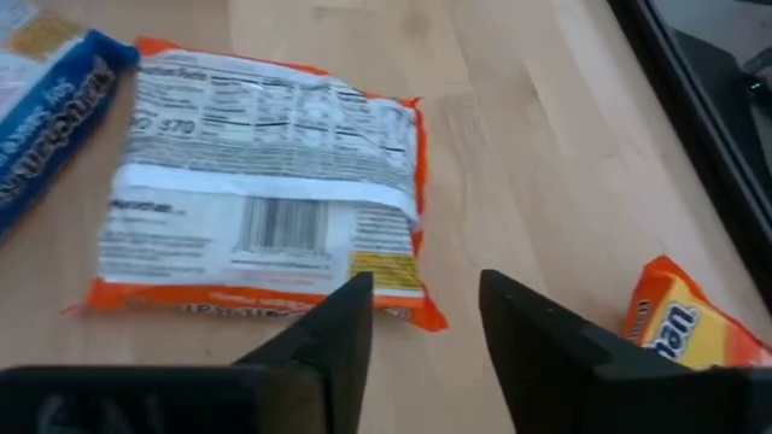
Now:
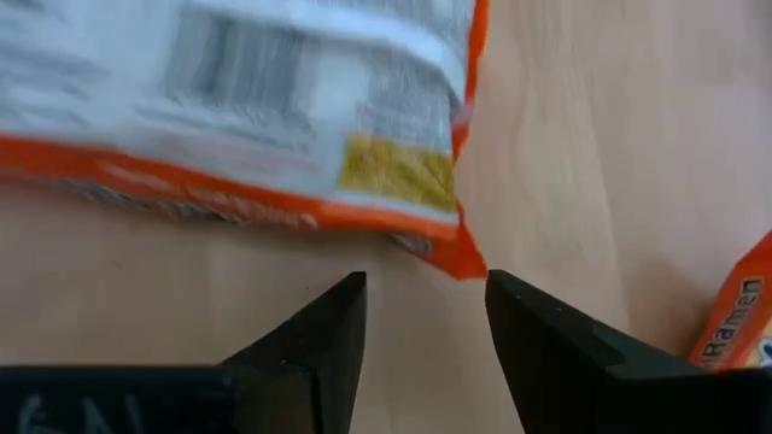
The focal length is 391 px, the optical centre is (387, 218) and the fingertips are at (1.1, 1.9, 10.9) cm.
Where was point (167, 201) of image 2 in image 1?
[245, 308]
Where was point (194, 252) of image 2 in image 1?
[258, 336]
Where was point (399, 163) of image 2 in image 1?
[382, 265]
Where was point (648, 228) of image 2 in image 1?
[569, 270]
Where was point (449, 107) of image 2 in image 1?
[407, 225]
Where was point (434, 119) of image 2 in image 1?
[399, 235]
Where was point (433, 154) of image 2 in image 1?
[402, 257]
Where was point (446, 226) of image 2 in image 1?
[417, 298]
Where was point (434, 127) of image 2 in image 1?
[400, 239]
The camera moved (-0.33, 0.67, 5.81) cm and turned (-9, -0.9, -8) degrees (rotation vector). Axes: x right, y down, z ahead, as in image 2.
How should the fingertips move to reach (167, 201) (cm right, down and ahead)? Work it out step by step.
In image 1: (245, 308)
Lens distortion: small
With the camera's turn undone = (245, 308) rotated by (9, 0.9, 8) degrees = (248, 225)
Parallax in x = 248 − 167 = 81 px
Pixels from centre = 248 − 387 = -139 px
Depth = (focal length × move right − pixels from centre × move ahead) ÷ parallax = (391 × (-0.33) − (-139) × 5.81) ÷ 81 = (-129.03 − (-807.59)) ÷ 81 = 678.56 ÷ 81 = 8.4 cm
Right of the camera = (x − centre x) × depth ÷ focal length = (167 − 387) × 8.4 ÷ 391 = -4.7 cm
Down from the camera = (y − centre y) × depth ÷ focal length = (201 − 218) × 8.4 ÷ 391 = -0.4 cm
Offset = (right, down, depth) − fingertips = (-4.7, -0.4, 8.4) − (1.1, 1.9, 10.9) = (-5.8, -2.3, -2.5) cm
Between the fingers? no
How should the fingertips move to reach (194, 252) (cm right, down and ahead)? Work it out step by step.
In image 1: (258, 336)
Lens distortion: small
With the camera's turn undone = (258, 336) rotated by (9, 0.9, 8) degrees = (258, 254)
Parallax in x = 258 − 194 = 64 px
Pixels from centre = 258 − 387 = -129 px
Depth = (focal length × move right − pixels from centre × move ahead) ÷ parallax = (391 × (-0.33) − (-129) × 5.81) ÷ 64 = (-129.03 − (-749.49)) ÷ 64 = 620.46 ÷ 64 = 9.7 cm
Right of the camera = (x − centre x) × depth ÷ focal length = (194 − 387) × 9.7 ÷ 391 = -4.8 cm
Down from the camera = (y − centre y) × depth ÷ focal length = (252 − 218) × 9.7 ÷ 391 = 0.8 cm
Offset = (right, down, depth) − fingertips = (-4.8, 0.8, 9.7) − (1.1, 1.9, 10.9) = (-5.9, -1.1, -1.2) cm
Between the fingers? no
